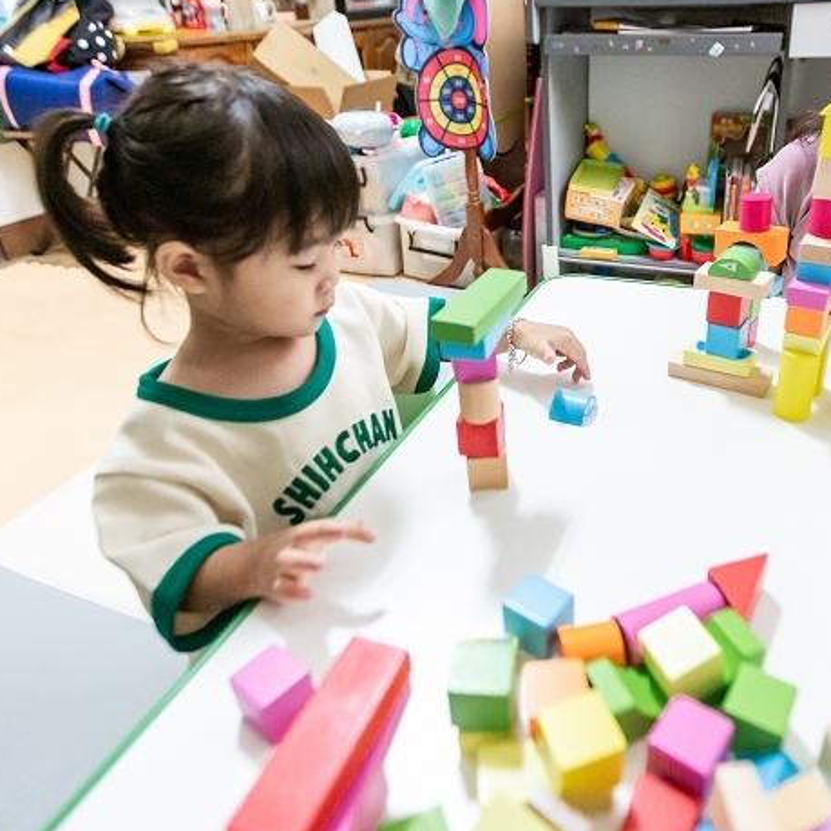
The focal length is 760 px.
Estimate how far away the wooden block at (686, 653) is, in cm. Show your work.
Opposite edges: (657, 619), (711, 696)
Actual span ≈ 4.7 cm
Span in pixels = √((711 − 657)² + (696 − 619)²) = 94 px
Distance = focal length × actual span ÷ span in pixels = 760 × 4.7 ÷ 94 = 38.0 cm
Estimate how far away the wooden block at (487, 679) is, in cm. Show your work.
Opposite edges: (482, 638), (482, 732)
Actual span ≈ 4.6 cm
Span in pixels = 732 − 638 = 94 px
Distance = focal length × actual span ÷ span in pixels = 760 × 4.6 ÷ 94 = 37.2 cm
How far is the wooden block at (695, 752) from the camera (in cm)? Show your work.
Opposite edges: (708, 706), (668, 781)
Actual span ≈ 3.9 cm
Span in pixels = √((708 − 668)² + (781 − 706)²) = 85 px
Distance = focal length × actual span ÷ span in pixels = 760 × 3.9 ÷ 85 = 34.9 cm
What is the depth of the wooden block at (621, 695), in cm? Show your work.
Opposite edges: (594, 659), (645, 734)
Actual span ≈ 4.6 cm
Span in pixels = √((645 − 594)² + (734 − 659)²) = 91 px
Distance = focal length × actual span ÷ span in pixels = 760 × 4.6 ÷ 91 = 38.4 cm
